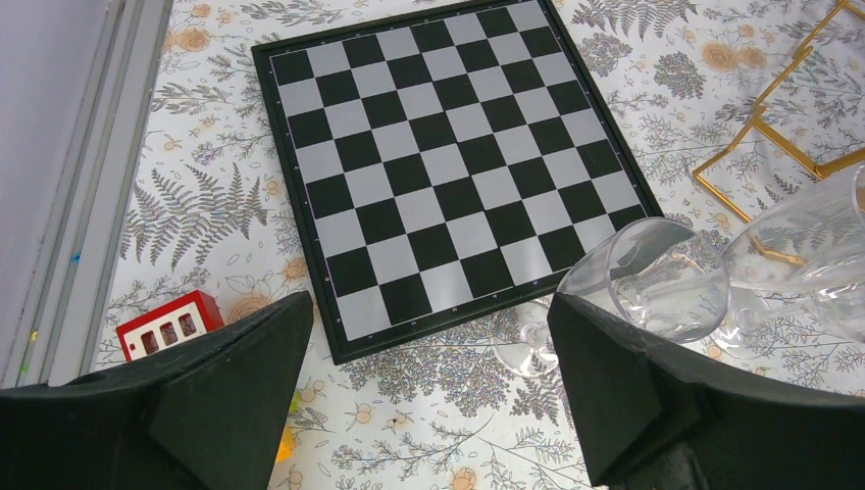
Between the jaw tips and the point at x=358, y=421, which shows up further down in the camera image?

the point at x=358, y=421

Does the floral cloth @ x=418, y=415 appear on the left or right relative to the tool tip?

left

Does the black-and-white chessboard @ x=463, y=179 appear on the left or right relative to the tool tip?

right

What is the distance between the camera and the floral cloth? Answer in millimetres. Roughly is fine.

352

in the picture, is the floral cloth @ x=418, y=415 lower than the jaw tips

yes

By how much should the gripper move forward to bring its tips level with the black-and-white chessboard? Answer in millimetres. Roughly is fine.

222

